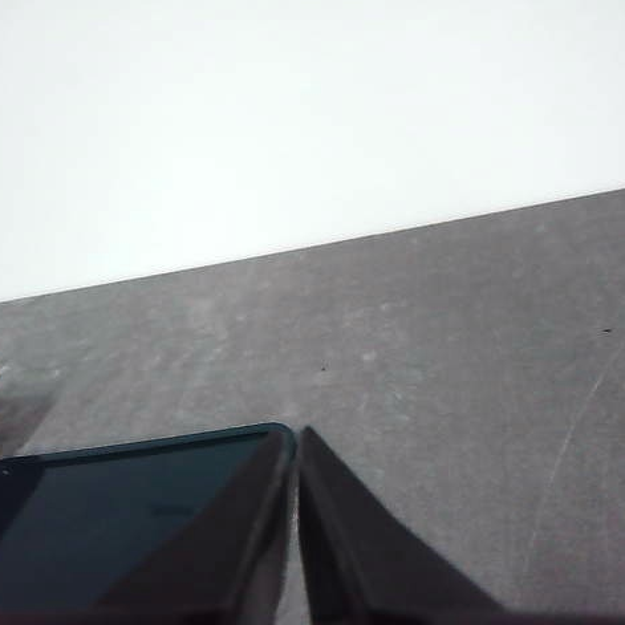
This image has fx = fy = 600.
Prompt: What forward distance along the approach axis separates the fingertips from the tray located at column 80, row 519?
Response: 0.230 m.

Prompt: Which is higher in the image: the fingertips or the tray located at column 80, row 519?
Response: The fingertips.

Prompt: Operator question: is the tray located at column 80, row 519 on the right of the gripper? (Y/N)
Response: N.

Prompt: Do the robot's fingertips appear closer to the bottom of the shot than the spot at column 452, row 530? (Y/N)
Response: N.

